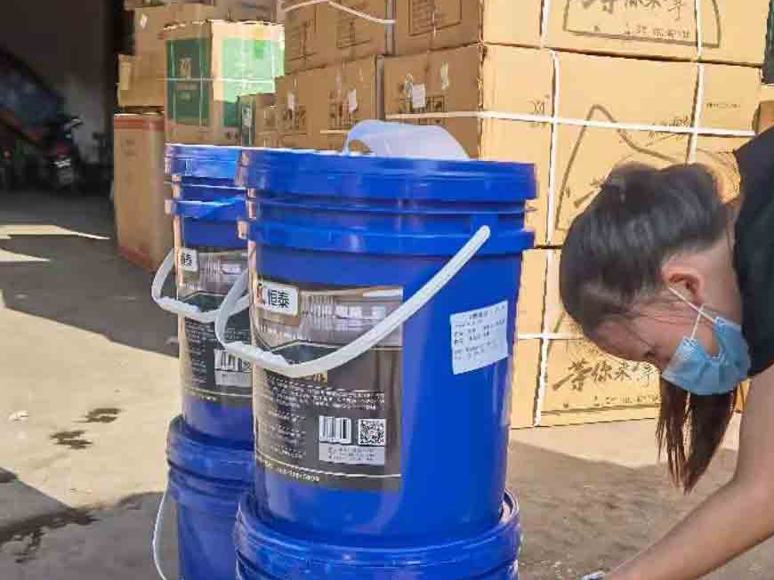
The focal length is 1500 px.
The green printed box at (217, 76) is how far from the camera? Answer in a sentence. The green printed box at (217, 76) sits 4.38 m from the camera.
Between the green printed box at (217, 76) and the bucket lid at (385, 177), how far is it? Answer in a sentence. The actual distance between the bucket lid at (385, 177) and the green printed box at (217, 76) is close to 3.15 m.
Say whether the bucket lid at (385, 177) is located less than 3 m from the camera that shot this. Yes.
Does pixel (456, 56) sit beyond the 1 m mark from the camera? Yes.
Distance from camera to pixel (334, 254): does it exceed 2 m? No.
What distance is pixel (527, 134) from the camera at? Answer in a sentence. The distance between the lens and pixel (527, 134) is 2.80 m.
What distance separates pixel (721, 33) from the camera? Answer in a sentence. Pixel (721, 33) sits 2.97 m from the camera.
